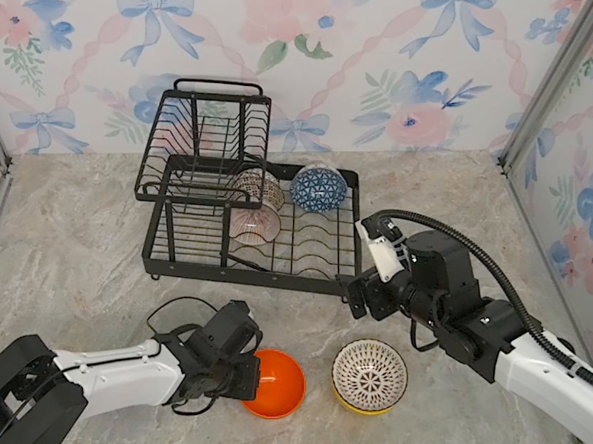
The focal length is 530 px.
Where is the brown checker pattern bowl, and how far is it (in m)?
(272, 192), 1.112 m
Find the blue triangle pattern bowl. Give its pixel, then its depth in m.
(316, 188), 1.133 m
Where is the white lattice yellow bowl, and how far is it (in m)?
(368, 376), 0.868 m
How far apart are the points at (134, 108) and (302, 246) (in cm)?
46.9
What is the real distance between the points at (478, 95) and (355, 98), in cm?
26.1
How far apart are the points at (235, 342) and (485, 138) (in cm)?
86.7
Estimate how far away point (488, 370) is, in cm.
57.2
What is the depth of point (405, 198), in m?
1.165
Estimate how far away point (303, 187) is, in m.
1.133
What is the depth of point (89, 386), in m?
0.494
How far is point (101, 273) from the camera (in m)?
1.035
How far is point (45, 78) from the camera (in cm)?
110.0
